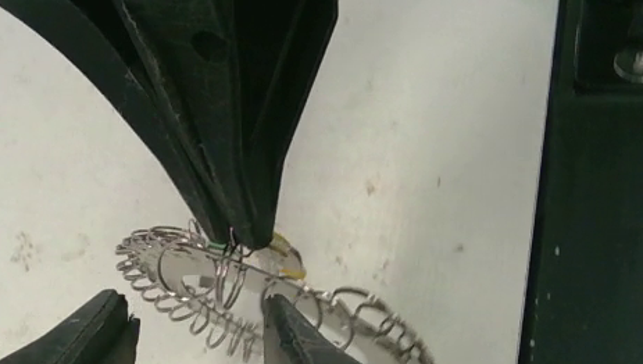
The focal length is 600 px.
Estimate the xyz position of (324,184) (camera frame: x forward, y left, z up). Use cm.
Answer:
(41.9, -0.1, -0.2)

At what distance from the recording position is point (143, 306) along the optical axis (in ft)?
1.271

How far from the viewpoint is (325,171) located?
0.426 meters

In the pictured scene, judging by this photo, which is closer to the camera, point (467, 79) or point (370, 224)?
point (370, 224)

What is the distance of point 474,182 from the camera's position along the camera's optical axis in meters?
0.400

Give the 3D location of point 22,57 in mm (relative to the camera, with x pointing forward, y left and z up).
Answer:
(584, 304, 129)

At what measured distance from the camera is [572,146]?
401 millimetres

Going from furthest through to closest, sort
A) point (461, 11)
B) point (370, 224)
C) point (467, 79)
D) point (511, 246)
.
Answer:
point (461, 11) → point (467, 79) → point (370, 224) → point (511, 246)

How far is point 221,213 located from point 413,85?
303 mm

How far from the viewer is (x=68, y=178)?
471 millimetres

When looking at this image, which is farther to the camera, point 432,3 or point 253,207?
point 432,3

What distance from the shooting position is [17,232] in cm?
44.8

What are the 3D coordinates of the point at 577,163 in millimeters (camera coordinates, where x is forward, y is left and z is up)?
(394, -151, 10)

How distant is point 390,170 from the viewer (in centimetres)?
41.7

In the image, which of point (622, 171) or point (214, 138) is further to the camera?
point (622, 171)

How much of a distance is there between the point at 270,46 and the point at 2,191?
40.7 centimetres

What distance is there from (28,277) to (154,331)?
0.123 m

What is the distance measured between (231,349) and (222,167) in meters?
0.220

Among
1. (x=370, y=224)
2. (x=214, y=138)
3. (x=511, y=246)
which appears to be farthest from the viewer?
(x=370, y=224)

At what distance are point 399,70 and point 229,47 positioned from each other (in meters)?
0.347

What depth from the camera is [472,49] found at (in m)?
0.466

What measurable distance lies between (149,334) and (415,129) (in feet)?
0.744

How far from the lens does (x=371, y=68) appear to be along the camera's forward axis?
475 mm
